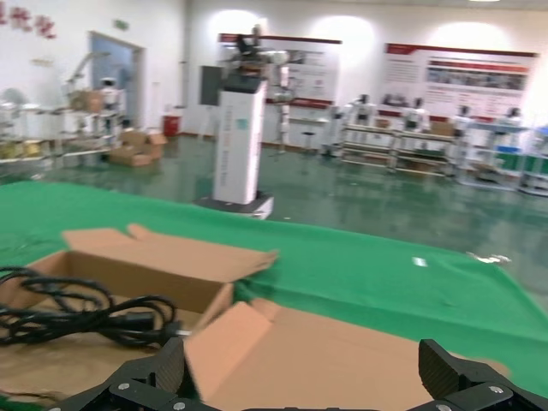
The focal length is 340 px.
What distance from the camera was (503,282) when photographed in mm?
607

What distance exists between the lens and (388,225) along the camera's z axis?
3235 mm

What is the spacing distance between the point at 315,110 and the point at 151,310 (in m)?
6.035

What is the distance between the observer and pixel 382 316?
1.590ft

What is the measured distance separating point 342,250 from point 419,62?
5.948m

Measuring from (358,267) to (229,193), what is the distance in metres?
2.083

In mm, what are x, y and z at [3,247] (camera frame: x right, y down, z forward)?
(-465, 68, 567)

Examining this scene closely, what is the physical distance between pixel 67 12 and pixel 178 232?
5415 millimetres

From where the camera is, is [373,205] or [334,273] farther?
[373,205]

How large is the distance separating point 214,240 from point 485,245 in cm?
302.9

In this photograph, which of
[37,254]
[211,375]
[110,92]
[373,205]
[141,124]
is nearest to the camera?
[211,375]

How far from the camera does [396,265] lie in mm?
644

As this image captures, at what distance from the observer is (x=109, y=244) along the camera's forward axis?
0.557m

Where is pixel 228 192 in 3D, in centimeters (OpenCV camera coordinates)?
(-37.2, -12.0, 262.9)

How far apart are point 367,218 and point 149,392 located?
134.24 inches

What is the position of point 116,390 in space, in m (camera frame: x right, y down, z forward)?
(-0.051, 0.058, 0.105)

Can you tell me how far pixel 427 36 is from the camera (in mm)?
5481

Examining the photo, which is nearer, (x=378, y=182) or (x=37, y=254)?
(x=37, y=254)

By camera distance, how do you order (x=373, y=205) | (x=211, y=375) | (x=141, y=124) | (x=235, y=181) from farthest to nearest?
(x=141, y=124) → (x=373, y=205) → (x=235, y=181) → (x=211, y=375)

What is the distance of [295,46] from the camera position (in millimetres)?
5846

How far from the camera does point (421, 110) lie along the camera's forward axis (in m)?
5.513

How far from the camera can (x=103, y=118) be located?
4.711 metres
